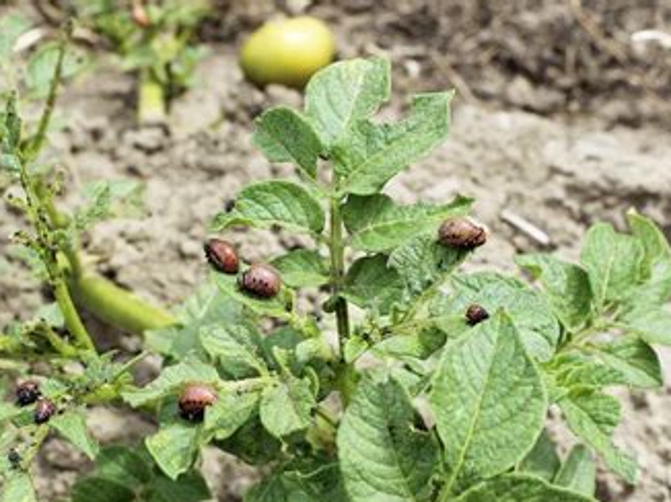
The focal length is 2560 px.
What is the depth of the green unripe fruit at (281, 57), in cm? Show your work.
Endpoints: (239, 52), (335, 52)
Real size ≈ 3.6 cm
Apparent size = 335 - 239 = 96 px
Distance from the camera = focal length × real size / apparent size = 2560 × 3.6 / 96 = 96.0 cm
